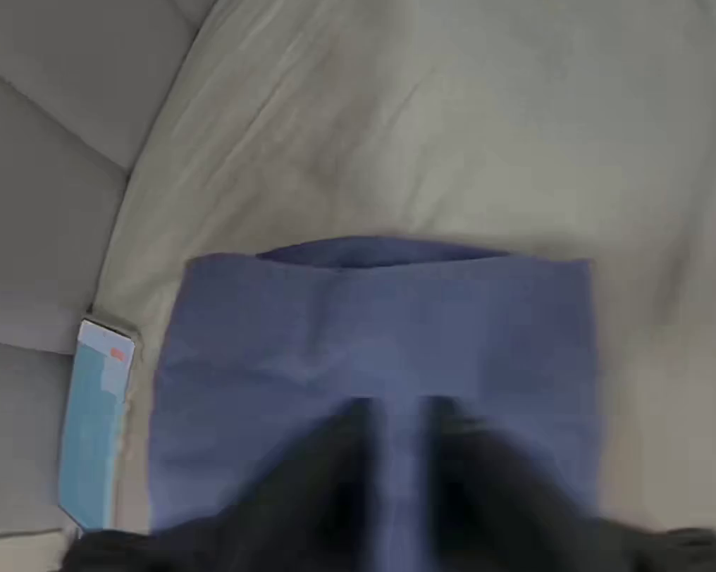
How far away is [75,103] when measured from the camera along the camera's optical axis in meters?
0.250

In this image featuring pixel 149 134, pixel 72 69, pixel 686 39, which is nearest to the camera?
pixel 686 39

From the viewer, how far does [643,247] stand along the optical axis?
18.0 centimetres

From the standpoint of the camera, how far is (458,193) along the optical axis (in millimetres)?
218

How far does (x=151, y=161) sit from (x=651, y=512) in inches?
16.79

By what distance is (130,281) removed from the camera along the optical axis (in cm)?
27.8

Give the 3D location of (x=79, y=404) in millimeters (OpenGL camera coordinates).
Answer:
(-204, -92, -245)

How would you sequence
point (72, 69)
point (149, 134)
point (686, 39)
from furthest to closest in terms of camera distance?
point (149, 134) > point (72, 69) > point (686, 39)

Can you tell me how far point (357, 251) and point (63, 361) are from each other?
0.263 metres

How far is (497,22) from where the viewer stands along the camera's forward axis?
23.3 centimetres

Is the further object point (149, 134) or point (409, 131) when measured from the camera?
point (149, 134)

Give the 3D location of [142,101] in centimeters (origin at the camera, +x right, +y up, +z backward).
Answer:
(-20.5, 16.3, -31.2)

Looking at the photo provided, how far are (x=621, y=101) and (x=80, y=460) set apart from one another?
17.53 inches

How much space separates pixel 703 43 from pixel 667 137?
10.8cm

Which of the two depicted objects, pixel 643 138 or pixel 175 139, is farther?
pixel 175 139

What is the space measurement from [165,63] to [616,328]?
1.403ft

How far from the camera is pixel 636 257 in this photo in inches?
7.11

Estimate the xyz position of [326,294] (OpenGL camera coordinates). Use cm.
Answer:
(-1.6, -0.5, -19.9)

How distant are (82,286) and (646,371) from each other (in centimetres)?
39.9

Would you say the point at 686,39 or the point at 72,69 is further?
the point at 72,69

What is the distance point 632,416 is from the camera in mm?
166

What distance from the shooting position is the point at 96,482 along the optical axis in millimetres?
229

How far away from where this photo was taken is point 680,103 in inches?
7.17
